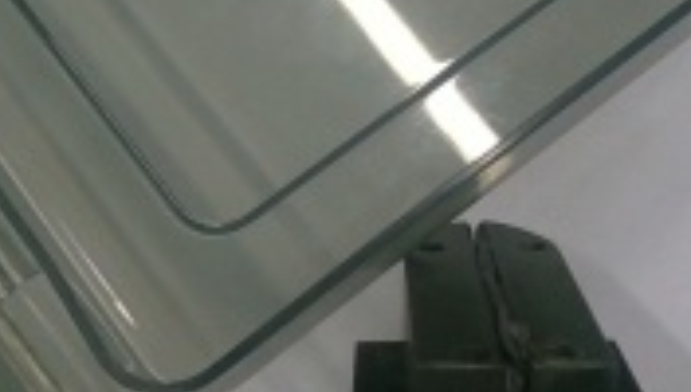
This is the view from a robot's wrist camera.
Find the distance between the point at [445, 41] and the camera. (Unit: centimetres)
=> The depth is 12.3 centimetres.
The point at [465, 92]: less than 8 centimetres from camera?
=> Nope
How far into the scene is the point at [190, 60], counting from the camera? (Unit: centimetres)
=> I'd estimate 12.5 centimetres.
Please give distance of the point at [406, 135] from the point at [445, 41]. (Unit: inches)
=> Looks like 0.7 inches.
